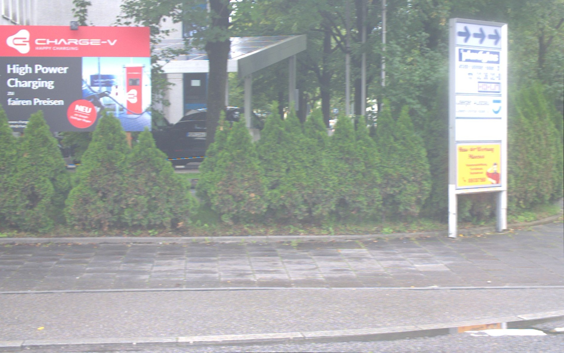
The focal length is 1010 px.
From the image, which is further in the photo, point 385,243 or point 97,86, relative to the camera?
point 97,86

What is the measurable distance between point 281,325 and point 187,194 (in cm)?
447

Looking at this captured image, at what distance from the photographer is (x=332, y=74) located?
118 feet

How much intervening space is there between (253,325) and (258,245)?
4.06 m

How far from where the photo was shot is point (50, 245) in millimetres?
12318

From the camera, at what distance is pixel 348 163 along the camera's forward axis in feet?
42.2

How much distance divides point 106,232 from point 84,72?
2.28m

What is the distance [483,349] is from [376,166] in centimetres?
554

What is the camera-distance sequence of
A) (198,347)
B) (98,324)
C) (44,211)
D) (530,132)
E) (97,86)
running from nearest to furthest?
(198,347) → (98,324) → (44,211) → (97,86) → (530,132)

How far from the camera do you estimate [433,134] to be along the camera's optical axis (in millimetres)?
13694

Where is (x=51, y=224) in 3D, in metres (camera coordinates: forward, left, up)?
(12.47, 2.83, -0.64)

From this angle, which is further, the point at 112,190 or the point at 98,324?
the point at 112,190

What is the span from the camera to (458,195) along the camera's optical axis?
42.9 ft

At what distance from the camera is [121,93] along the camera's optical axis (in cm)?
1356

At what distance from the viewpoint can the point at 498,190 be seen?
44.6ft

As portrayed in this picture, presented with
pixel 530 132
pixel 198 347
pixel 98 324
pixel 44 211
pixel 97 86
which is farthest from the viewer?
pixel 530 132

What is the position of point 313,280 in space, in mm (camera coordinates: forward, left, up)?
(10292, -343, -1094)

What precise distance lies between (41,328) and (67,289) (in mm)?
1639

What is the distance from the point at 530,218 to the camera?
1459 centimetres

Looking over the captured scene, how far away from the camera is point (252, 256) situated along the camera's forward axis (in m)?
11.8

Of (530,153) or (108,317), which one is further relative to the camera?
(530,153)

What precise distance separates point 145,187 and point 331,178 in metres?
2.34

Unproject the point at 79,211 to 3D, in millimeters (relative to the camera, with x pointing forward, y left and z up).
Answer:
(12468, 2491, -475)
